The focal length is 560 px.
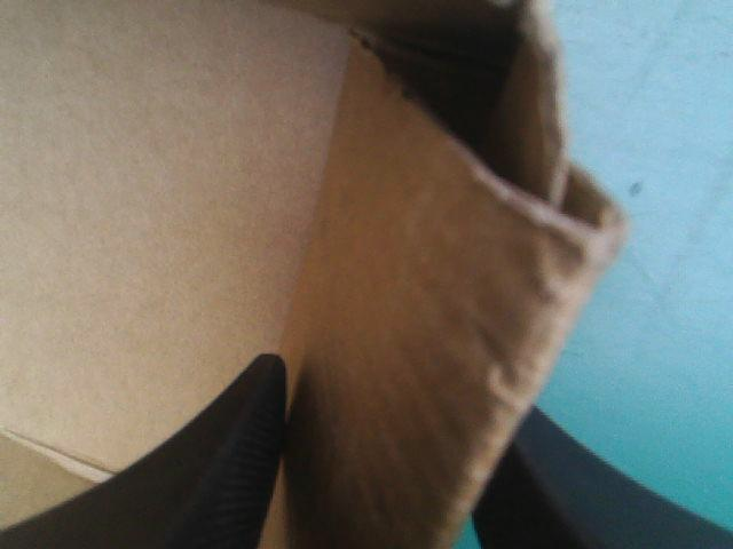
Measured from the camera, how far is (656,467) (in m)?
0.181

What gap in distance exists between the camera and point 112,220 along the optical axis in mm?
188

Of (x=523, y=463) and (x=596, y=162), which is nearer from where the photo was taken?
(x=523, y=463)

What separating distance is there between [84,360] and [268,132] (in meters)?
0.105

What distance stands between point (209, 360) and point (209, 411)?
0.103 m

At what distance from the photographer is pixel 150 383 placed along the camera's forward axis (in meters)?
0.197

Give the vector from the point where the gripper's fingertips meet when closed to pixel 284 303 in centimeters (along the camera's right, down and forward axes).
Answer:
(-2.7, -1.4, 5.9)

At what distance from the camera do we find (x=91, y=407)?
203 mm

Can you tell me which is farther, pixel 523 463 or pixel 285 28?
pixel 285 28

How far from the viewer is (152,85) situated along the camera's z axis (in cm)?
17.8

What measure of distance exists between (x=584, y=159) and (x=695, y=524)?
11.9 centimetres

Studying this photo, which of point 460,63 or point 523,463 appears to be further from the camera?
point 460,63

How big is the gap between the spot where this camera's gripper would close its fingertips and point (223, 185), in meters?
0.090

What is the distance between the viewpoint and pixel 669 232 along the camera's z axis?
6.54 inches

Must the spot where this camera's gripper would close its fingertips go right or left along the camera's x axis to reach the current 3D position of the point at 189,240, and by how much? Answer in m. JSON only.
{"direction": "left", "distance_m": 0.058}

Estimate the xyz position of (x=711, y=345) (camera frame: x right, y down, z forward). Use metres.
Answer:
(0.104, 0.029, 0.171)

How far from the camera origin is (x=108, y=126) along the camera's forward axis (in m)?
0.182

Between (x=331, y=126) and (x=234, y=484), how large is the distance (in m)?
0.113

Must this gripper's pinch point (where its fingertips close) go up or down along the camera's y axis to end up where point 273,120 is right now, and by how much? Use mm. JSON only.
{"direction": "up", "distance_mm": 71}

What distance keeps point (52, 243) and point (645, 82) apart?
19.2cm

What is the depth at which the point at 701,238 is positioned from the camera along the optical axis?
16.5 centimetres

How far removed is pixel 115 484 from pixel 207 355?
121 millimetres

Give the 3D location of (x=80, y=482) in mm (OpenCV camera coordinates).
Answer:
(-101, 83, 202)

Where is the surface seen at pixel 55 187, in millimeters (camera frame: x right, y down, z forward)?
(-102, -20, 189)

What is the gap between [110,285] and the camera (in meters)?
0.192
